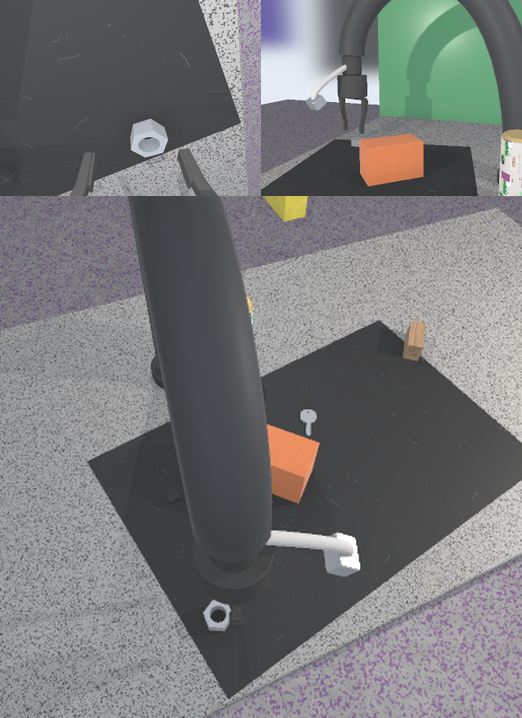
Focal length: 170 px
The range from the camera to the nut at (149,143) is 0.176 m.
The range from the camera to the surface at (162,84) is 0.146 m.
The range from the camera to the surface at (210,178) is 0.226 m.
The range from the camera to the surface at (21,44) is 0.122 m.
